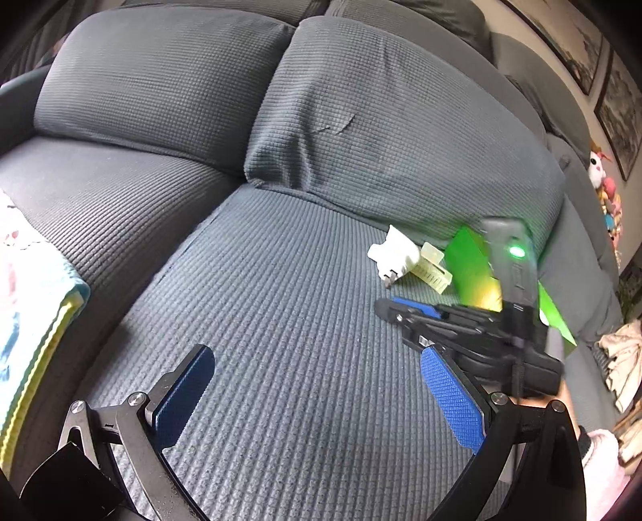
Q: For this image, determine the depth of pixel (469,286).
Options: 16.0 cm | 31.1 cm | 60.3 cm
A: 31.1 cm
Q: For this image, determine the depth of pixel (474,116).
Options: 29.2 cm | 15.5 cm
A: 29.2 cm
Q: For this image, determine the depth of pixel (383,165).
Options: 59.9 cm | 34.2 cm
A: 34.2 cm
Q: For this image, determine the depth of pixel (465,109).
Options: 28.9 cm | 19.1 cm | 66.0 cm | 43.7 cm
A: 28.9 cm
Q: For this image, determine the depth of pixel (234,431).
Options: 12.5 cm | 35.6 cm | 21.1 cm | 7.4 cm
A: 12.5 cm
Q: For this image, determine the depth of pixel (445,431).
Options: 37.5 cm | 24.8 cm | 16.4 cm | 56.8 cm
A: 16.4 cm
